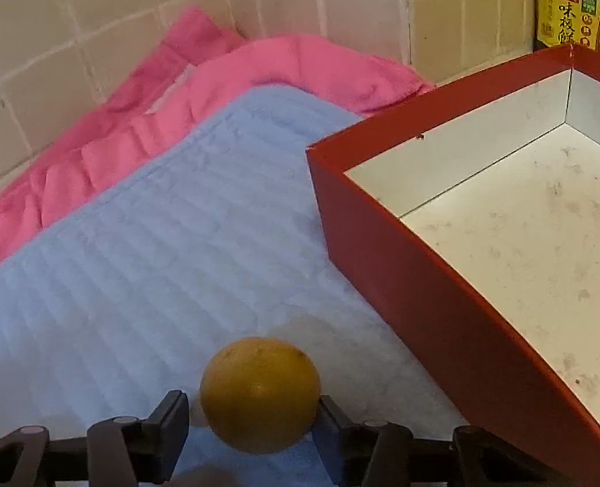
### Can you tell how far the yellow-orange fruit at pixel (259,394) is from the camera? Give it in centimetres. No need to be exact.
12 cm

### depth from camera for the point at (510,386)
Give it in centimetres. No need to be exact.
11 cm

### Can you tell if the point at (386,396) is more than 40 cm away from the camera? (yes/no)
no

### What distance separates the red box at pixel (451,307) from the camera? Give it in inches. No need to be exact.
5 in

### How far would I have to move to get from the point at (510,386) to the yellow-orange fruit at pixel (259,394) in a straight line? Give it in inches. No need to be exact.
3 in

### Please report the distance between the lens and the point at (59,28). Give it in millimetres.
270 mm

